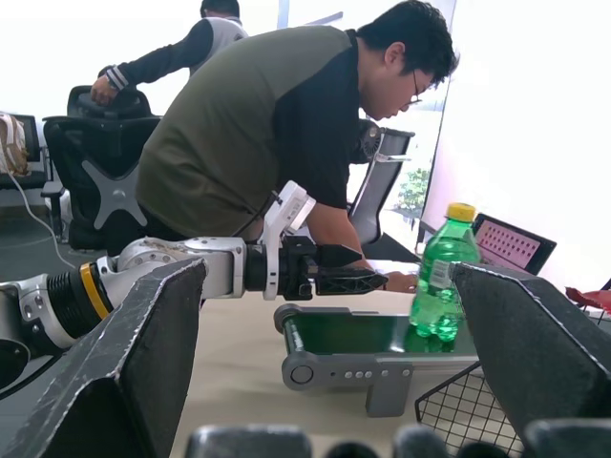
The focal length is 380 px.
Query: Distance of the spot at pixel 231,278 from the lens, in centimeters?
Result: Around 36.3 centimeters
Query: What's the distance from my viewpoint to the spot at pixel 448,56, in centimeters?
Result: Around 84.6 centimeters
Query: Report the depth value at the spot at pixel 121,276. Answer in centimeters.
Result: Around 31.4 centimeters
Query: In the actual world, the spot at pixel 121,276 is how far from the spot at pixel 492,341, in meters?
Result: Around 0.300 meters
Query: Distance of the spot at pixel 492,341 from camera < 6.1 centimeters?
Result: No
